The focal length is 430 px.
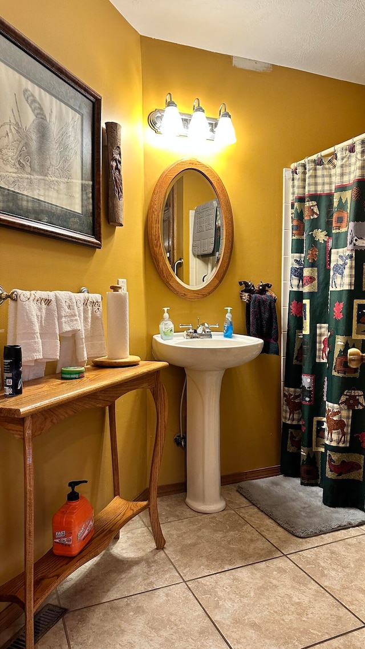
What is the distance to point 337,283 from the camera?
2150 millimetres

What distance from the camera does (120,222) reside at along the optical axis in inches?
76.7

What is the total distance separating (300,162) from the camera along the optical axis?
7.89 ft

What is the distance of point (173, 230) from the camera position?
231 centimetres

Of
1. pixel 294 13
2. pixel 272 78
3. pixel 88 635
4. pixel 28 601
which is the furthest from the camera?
pixel 272 78

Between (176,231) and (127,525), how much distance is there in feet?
4.87

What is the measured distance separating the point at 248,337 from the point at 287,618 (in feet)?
4.08

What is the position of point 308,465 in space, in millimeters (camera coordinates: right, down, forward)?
(701, 784, 2426)

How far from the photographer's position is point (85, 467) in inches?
71.2

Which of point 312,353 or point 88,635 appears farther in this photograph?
point 312,353

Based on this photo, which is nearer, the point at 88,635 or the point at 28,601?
the point at 28,601

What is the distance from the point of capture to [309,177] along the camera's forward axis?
2352mm

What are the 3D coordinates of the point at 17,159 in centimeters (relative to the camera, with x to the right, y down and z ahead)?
(-53, -53, 140)

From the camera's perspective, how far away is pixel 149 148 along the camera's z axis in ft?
7.41

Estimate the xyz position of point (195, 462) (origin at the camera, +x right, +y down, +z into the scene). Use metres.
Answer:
(0.07, 0.70, 2.21)

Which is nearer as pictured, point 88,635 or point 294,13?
point 88,635

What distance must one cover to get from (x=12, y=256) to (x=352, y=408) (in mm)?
1685

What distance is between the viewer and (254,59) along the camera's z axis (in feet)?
8.05

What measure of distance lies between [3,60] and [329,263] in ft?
5.62

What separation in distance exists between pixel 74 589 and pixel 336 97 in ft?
9.62

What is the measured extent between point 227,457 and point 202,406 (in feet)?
1.71

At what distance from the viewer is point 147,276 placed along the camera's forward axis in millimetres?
2281

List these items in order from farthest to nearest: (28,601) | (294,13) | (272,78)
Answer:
(272,78), (294,13), (28,601)
